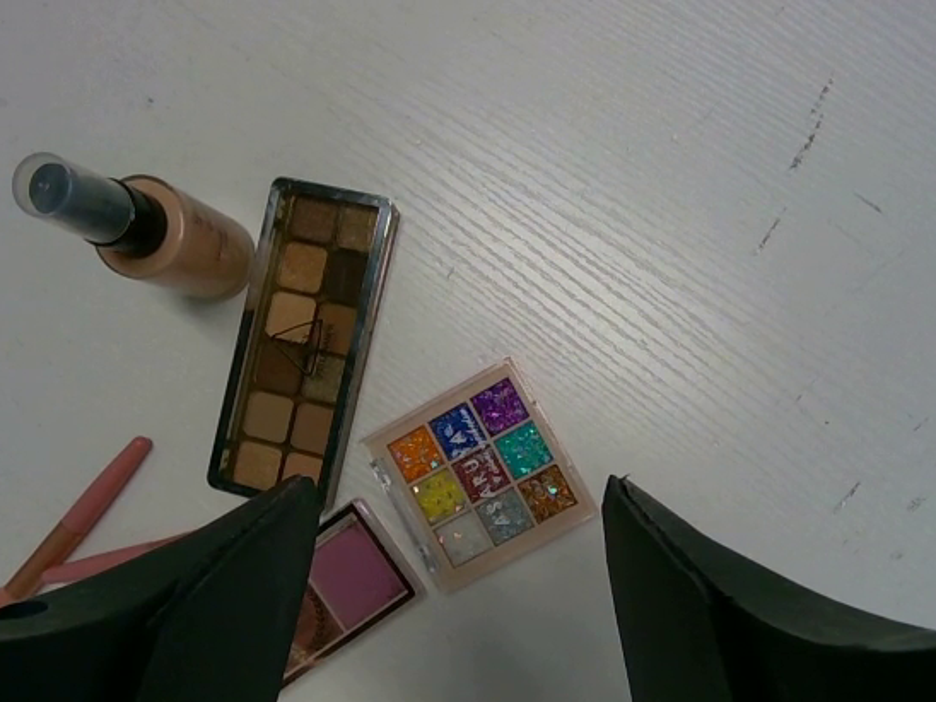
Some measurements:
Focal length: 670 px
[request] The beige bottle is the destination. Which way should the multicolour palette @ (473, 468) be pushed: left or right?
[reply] left
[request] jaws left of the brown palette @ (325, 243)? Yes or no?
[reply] no
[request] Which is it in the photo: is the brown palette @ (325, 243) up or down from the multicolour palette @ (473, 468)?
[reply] up
